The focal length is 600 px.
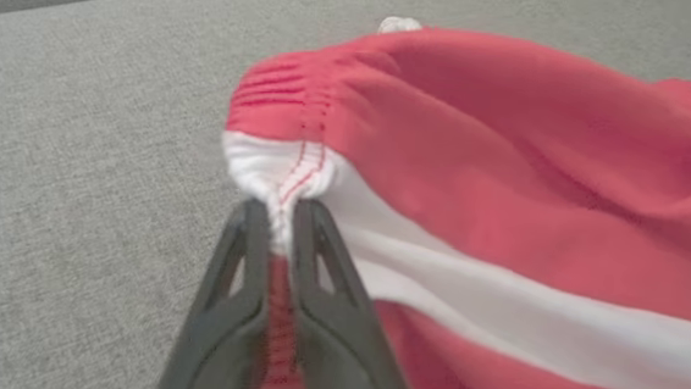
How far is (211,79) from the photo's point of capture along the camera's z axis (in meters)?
0.252

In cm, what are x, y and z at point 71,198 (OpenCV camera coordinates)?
(-9.3, 0.1, 19.5)

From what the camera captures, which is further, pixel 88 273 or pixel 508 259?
pixel 88 273

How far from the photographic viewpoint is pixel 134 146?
21.6 centimetres

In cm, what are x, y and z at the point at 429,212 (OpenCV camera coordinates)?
(1.7, 0.4, 12.3)

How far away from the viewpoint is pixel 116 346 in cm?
16.7

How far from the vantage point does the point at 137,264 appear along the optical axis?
184 mm

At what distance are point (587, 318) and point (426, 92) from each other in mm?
57

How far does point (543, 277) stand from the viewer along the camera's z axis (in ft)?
0.463

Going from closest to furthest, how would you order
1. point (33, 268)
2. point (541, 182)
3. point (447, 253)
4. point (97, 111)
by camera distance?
point (447, 253)
point (541, 182)
point (33, 268)
point (97, 111)

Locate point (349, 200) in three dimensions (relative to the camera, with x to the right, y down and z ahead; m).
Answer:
(0.001, 0.001, 0.108)

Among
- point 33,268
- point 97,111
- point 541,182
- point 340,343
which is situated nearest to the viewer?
point 340,343

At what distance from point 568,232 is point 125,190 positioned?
140 millimetres

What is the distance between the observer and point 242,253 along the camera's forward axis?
0.091m

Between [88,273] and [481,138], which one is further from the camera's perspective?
[88,273]

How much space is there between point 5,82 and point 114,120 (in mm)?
53

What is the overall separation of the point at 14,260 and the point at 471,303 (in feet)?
0.458

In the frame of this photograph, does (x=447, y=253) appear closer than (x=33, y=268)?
Yes

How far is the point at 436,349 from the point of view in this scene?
0.115 meters

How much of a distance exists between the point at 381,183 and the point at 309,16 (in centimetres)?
21.2

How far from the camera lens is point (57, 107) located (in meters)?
0.224

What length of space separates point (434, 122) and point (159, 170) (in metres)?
0.120

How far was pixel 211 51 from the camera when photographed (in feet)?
0.877
